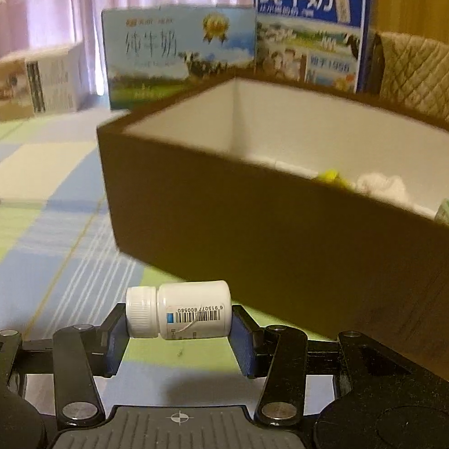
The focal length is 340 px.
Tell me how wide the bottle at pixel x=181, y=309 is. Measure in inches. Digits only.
1
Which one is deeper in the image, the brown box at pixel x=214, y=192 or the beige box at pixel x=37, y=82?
beige box
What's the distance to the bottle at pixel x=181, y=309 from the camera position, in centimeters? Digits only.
13
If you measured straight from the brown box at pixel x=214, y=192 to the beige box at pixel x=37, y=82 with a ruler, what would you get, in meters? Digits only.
0.56
